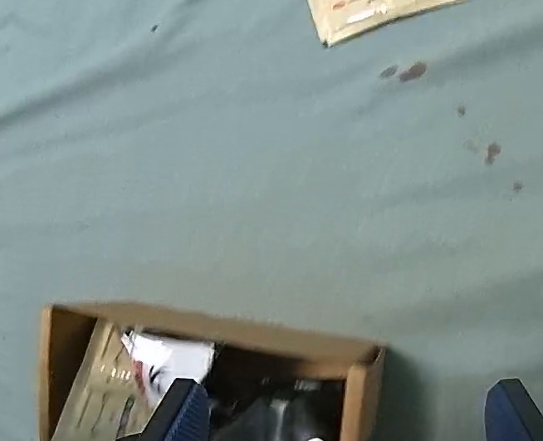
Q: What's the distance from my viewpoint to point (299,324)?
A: 28.4 centimeters from the camera.
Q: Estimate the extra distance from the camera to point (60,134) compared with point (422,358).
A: Around 10.3 centimeters, I think.
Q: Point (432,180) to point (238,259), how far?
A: It's about 11.9 centimeters.
